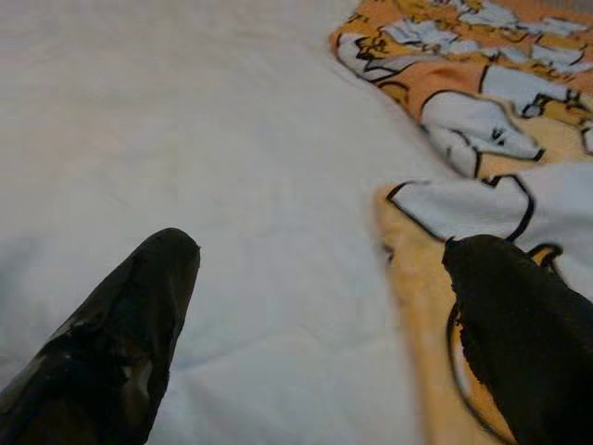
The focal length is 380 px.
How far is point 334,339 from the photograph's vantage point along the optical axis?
0.269 meters

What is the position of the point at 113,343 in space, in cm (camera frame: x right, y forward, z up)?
(-3.0, 6.0, -2.0)

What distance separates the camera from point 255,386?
0.251 m

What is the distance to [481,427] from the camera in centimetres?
22.9

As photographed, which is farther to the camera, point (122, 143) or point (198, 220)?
point (122, 143)

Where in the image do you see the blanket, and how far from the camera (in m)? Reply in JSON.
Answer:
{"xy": [482, 111], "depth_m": 0.433}

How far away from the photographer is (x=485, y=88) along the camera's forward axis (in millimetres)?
467

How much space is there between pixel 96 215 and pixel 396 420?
0.941 feet

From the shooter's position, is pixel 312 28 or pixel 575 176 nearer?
pixel 575 176

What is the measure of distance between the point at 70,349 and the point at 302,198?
0.314 metres

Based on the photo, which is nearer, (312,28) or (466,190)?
(466,190)

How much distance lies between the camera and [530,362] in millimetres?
68

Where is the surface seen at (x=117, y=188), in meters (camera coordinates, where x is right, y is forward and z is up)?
(-0.169, 0.352, 0.030)

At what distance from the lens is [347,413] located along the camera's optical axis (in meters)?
0.242

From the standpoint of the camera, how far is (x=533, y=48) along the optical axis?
75.0 centimetres

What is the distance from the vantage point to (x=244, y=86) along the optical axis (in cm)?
51.7

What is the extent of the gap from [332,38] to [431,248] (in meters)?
0.494
